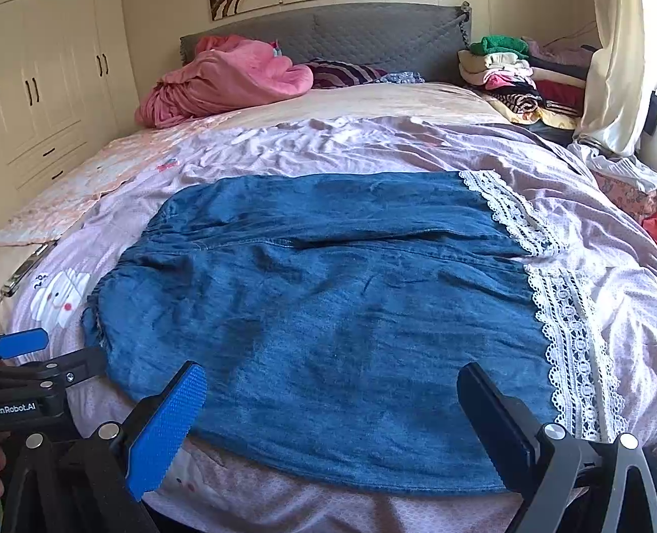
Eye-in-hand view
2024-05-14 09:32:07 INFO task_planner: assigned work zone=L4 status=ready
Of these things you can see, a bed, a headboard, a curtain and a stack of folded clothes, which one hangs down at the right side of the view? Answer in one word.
Curtain
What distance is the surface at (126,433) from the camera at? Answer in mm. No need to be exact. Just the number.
62
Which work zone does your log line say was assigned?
Zone L4
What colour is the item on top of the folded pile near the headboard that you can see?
The item on top of the pile is green.
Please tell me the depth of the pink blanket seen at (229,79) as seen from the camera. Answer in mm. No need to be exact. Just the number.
1169
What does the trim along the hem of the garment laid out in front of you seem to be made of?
White lace
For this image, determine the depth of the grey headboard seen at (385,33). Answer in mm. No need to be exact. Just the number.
1617
